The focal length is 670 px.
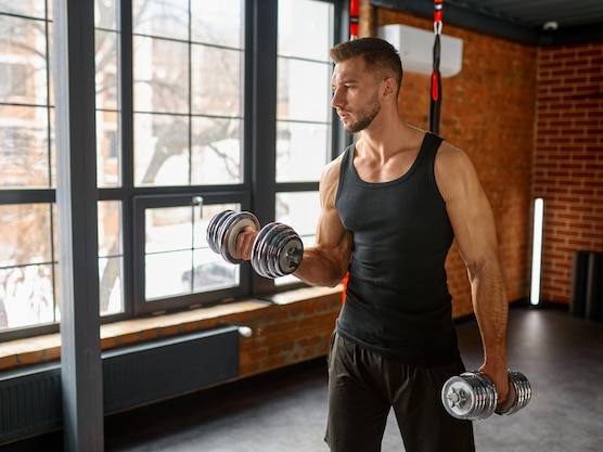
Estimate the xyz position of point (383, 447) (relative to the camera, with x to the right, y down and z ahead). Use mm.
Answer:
(390, 1055, 3188)

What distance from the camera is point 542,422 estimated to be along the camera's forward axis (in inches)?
139

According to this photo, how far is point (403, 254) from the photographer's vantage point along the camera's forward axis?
1.82 meters

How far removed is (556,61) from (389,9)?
7.29ft

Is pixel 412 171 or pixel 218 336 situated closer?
pixel 412 171

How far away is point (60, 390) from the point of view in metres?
3.02

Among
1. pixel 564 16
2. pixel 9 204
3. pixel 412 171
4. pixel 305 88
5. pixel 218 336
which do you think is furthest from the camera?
pixel 564 16

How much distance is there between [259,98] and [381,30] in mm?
1021

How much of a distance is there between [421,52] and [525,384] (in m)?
3.00

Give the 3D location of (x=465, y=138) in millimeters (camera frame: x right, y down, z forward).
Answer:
(1296, -693, 5271)

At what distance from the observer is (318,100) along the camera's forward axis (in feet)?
14.4

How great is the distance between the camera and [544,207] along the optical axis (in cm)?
609

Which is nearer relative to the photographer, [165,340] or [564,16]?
[165,340]

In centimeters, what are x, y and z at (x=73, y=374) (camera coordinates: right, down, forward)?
(-99, 64, 290)

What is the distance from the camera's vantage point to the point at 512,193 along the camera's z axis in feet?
19.4

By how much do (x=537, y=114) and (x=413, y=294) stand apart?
483 cm

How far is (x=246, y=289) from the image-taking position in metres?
4.06

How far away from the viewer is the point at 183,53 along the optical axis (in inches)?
142

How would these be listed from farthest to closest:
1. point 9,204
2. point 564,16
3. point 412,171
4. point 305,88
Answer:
point 564,16 → point 305,88 → point 9,204 → point 412,171

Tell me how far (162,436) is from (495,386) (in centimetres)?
203

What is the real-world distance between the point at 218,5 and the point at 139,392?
2.13 m

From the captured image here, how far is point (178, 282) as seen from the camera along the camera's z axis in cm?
373

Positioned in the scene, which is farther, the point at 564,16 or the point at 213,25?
the point at 564,16
